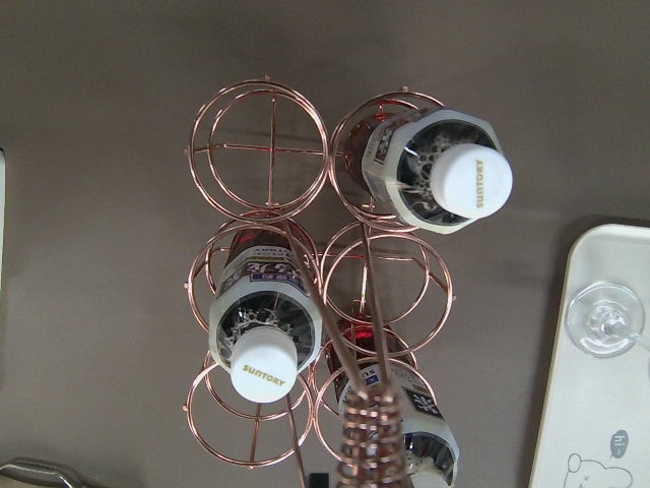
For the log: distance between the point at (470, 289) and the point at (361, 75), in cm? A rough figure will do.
I'd say 21 cm.
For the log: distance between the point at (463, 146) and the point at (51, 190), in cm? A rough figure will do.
I'd say 39 cm.
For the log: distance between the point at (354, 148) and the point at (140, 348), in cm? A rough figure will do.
I'd say 28 cm.
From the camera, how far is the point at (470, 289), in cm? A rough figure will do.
Close to 43 cm.
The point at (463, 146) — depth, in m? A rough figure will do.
Roughly 0.22 m.
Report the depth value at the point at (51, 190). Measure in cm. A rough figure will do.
Roughly 44 cm.
